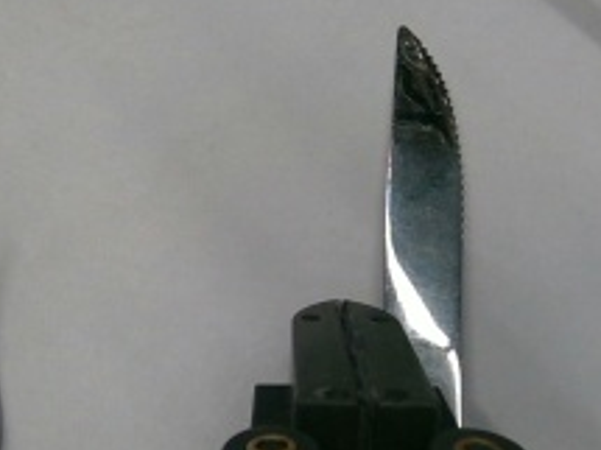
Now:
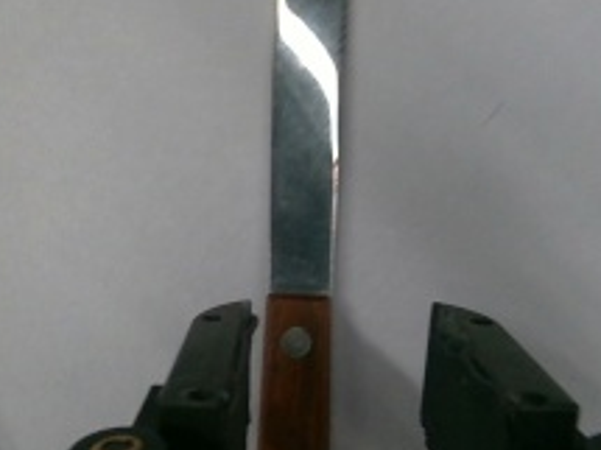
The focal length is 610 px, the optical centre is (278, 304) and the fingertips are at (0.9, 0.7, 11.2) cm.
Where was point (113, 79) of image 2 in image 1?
[222, 242]
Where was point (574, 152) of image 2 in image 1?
out of view
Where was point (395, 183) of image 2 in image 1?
[533, 390]
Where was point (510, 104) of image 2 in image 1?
out of view
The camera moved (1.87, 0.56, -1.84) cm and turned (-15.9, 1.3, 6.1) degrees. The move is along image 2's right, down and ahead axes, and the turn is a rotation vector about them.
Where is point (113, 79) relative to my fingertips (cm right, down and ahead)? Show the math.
In image 1: (222, 242)
Lens distortion: small
With the camera's turn undone = (222, 242) rotated by (15.9, -1.3, -6.1) degrees = (187, 69)
Parallax in x = 187 - 113 = 74 px
Pixels from centre = 187 - 278 = -91 px
Depth = (focal length * move right - pixels from centre * move ahead) / parallax = (610 * 1.87 - (-91) * (-1.84)) / 74 = (1140.7 - 167.44) / 74 = 973.26 / 74 = 13.2 cm
Right of the camera = (x - centre x) * depth / focal length = (113 - 278) * 13.2 / 610 = -3.6 cm
Down from the camera = (y - centre y) * depth / focal length = (79 - 304) * 13.2 / 610 = -4.9 cm
Offset = (right, down, depth) - fingertips = (-3.6, -4.9, 13.2) - (0.9, 0.7, 11.2) = (-4.5, -5.6, 2.0) cm
If I closed now, would that point be between the fingertips? no
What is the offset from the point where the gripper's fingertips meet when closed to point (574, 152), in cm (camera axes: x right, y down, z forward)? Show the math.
In image 1: out of view, so can't triangulate
Depth by eye: about 12.7 cm
Right of the camera = (x - centre x) * depth / focal length = (574 - 278) * 12.7 / 610 = 6.2 cm
Down from the camera = (y - centre y) * depth / focal length = (152 - 304) * 12.7 / 610 = -3.2 cm
Offset = (right, down, depth) - fingertips = (6.2, -3.2, 12.7) - (0.9, 0.7, 11.2) = (5.3, -3.9, 1.5) cm
If I closed now, would that point be between the fingertips? no
